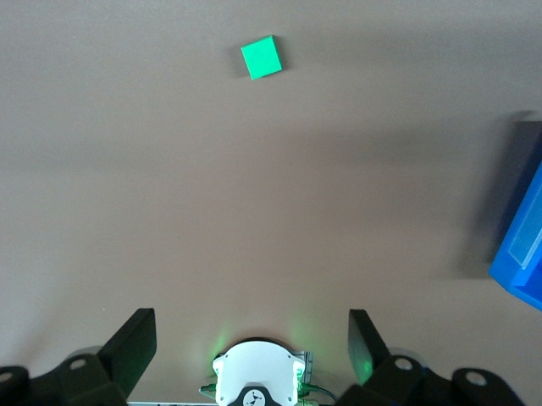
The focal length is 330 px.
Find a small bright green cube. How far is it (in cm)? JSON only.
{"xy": [260, 54], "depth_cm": 34.6}
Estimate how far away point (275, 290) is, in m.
0.57
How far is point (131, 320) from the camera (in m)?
0.14
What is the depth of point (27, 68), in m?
0.39
